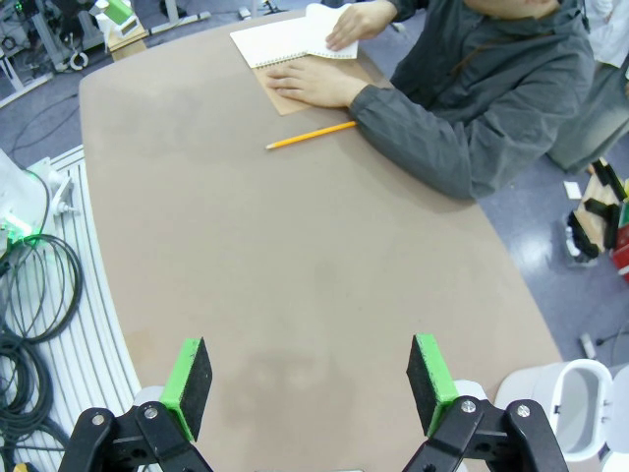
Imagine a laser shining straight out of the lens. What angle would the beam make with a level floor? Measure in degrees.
66 degrees
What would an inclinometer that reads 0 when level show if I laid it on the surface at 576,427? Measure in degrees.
82 degrees
